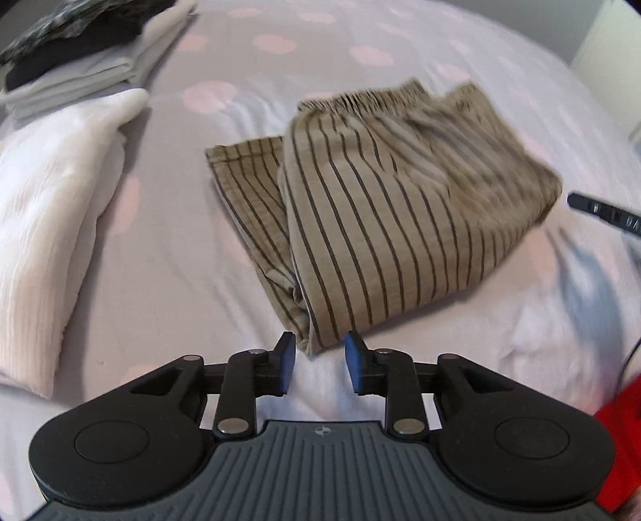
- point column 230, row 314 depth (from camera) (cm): 20
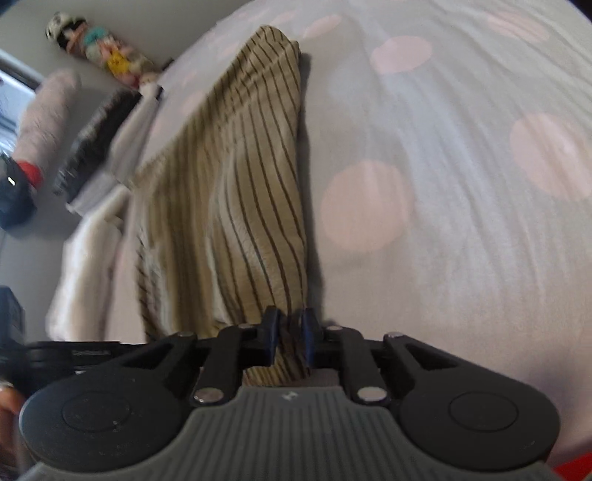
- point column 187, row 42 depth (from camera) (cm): 148
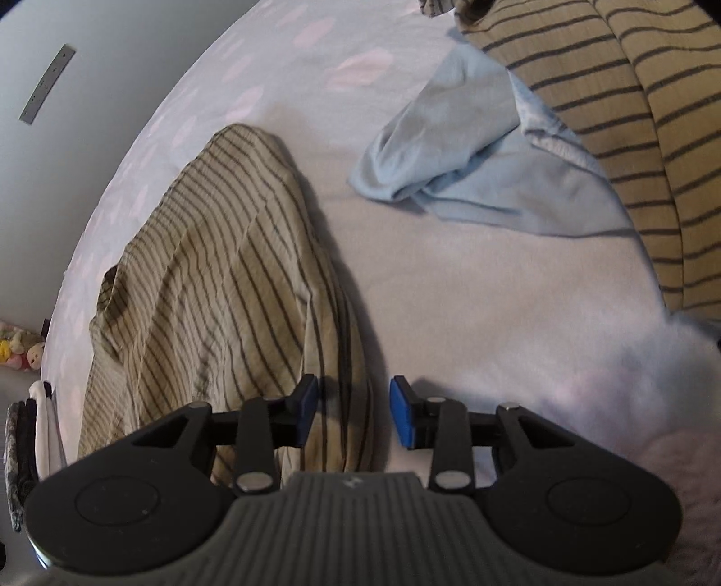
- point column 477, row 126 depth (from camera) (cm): 15
